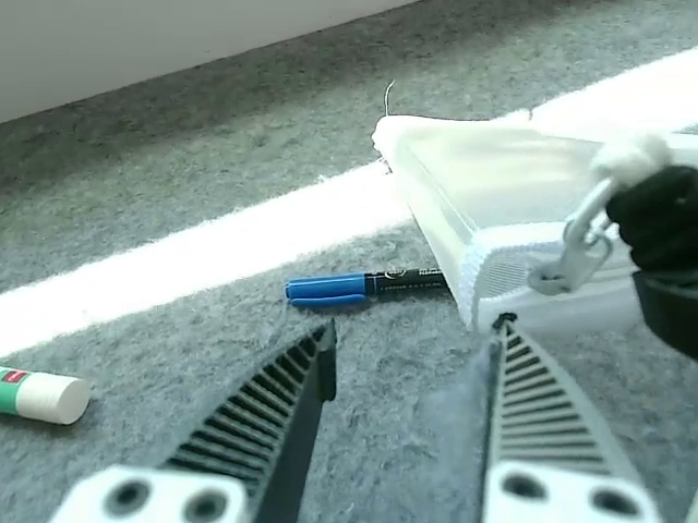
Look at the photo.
larger camera distance the spot at (x=31, y=380) or the spot at (x=662, y=500) - the spot at (x=31, y=380)
the spot at (x=554, y=58) distance from viewpoint - 0.38 metres
the spot at (x=673, y=121) depth from viewpoint - 0.32 metres
the spot at (x=71, y=247) camera distance - 0.30 metres
point-to-point distance the spot at (x=71, y=247)–the spot at (x=662, y=500) - 0.32 metres
the spot at (x=409, y=408) z-depth - 0.21 metres
Distance (the spot at (x=554, y=58), the spot at (x=409, y=408)) - 0.31 metres
